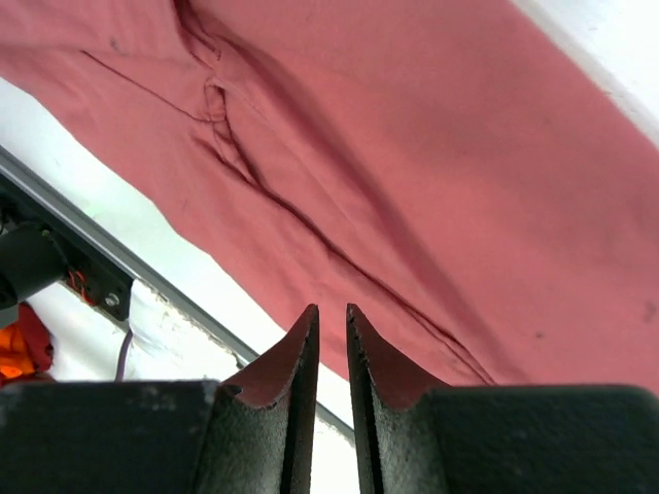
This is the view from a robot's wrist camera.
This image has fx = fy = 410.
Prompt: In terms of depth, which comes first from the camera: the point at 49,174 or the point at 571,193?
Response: point at 571,193

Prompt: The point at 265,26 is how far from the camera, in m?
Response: 0.19

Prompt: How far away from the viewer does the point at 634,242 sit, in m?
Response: 0.18

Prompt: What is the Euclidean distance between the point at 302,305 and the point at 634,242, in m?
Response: 0.20

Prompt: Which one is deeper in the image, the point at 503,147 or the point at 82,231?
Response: point at 82,231

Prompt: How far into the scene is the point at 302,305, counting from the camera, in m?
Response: 0.29

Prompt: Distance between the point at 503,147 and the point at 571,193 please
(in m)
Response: 0.04

